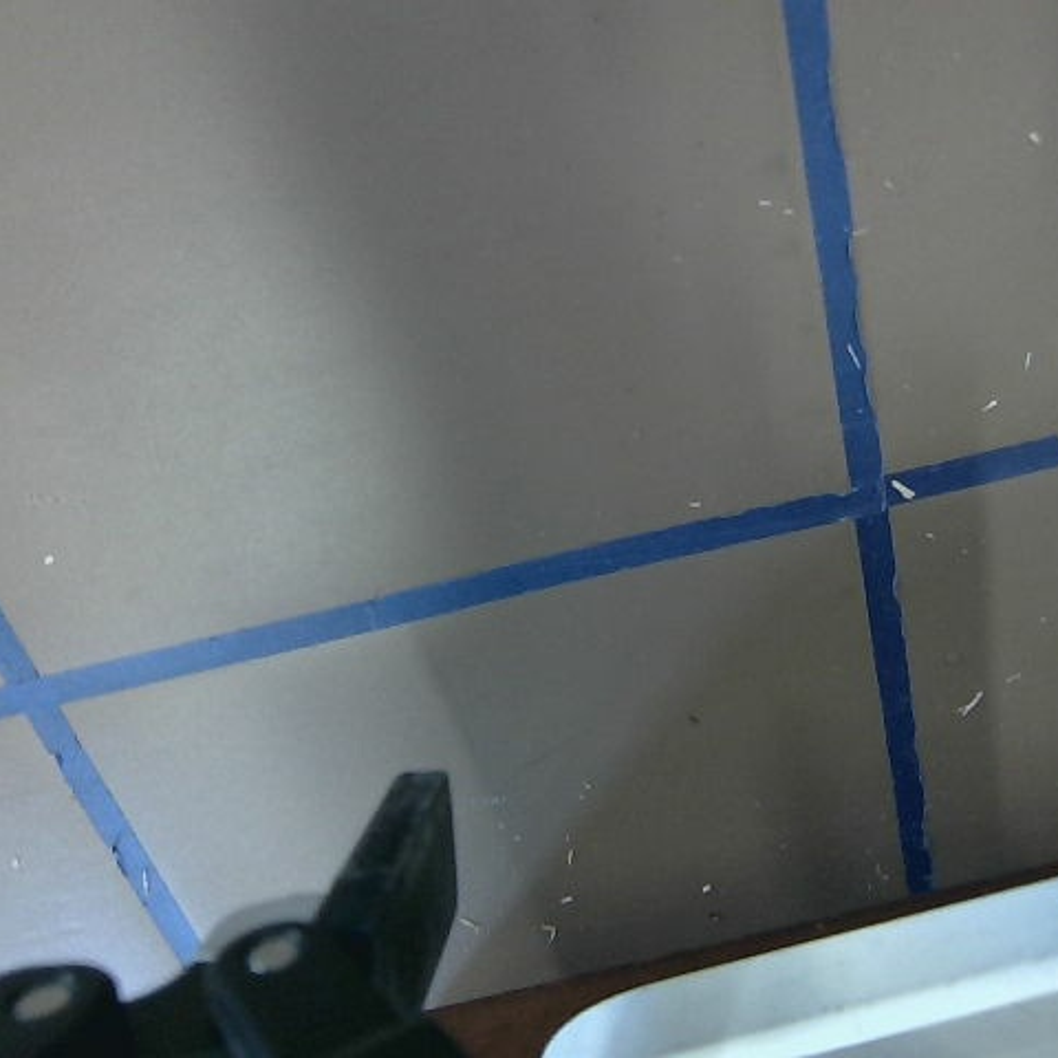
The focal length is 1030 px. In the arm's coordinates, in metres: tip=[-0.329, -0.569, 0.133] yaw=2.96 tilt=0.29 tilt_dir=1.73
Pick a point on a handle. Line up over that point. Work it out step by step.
Handle: at (957, 997)
Where the gripper would land: (687, 452)
Gap right in the image ~ 0.054 m
Gap up in the image ~ -0.107 m
Image right, in the arm's axes = (cos(yaw), sin(yaw)) = (cos(2.96), sin(2.96)) = (-0.984, 0.181)
Image up, in the arm's axes = (-sin(yaw), cos(yaw)) = (-0.181, -0.984)
Move = gap right * image right + gap up * image up = 0.054 * (-0.984, 0.181) + (-0.107) * (-0.181, -0.984) = (-0.034, 0.115) m
New position = tip + move = (-0.329, -0.569) + (-0.034, 0.115) = (-0.363, -0.454) m
Distance to move = sqrt((-0.034)**2 + 0.115**2) = 0.120 m
Lined up to begin with (within 0.02 m)? 0.120 >= 0.02, so no
